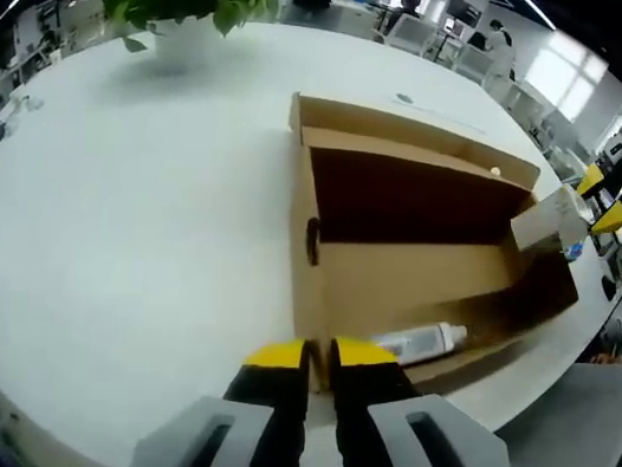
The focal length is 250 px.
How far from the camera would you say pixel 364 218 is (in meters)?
0.23

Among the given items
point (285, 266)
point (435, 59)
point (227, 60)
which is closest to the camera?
point (285, 266)

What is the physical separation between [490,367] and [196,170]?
0.39 metres

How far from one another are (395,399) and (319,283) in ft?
0.20

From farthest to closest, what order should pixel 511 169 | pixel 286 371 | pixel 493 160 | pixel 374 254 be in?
1. pixel 493 160
2. pixel 511 169
3. pixel 374 254
4. pixel 286 371

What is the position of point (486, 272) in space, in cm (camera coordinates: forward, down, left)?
(24.8, 4.9, -21.3)

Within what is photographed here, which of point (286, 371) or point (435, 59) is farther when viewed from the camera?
point (435, 59)

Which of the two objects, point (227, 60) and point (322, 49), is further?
point (322, 49)

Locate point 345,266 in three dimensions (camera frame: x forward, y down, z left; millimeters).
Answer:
(221, 30, -31)

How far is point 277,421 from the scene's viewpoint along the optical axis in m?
0.06

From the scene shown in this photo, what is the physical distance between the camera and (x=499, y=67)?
211.6 centimetres

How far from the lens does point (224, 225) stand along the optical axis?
0.729 feet

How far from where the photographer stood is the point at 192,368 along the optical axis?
15.2 centimetres

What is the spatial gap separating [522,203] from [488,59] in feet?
10.65

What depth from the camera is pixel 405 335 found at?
0.17m

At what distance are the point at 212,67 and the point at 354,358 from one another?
54.8cm

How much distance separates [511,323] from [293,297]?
0.26 metres

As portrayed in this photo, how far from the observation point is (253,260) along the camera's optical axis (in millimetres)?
210

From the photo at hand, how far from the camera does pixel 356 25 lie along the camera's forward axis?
2.09m

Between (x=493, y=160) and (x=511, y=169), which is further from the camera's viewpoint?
(x=493, y=160)

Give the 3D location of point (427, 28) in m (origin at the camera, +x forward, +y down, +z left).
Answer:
(1.801, -2.220, -1.239)

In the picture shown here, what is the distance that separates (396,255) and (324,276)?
0.08 m

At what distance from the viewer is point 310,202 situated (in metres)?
0.14
